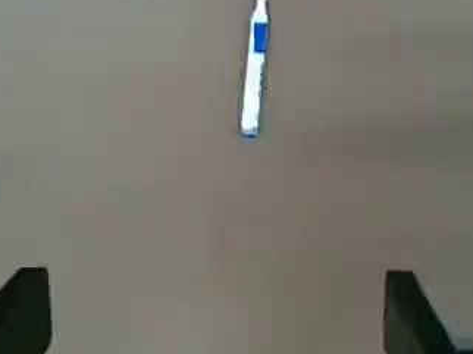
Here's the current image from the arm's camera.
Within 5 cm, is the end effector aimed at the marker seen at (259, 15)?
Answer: No
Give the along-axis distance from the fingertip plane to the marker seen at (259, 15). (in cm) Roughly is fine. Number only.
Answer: 37
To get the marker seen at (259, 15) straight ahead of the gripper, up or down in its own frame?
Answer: up
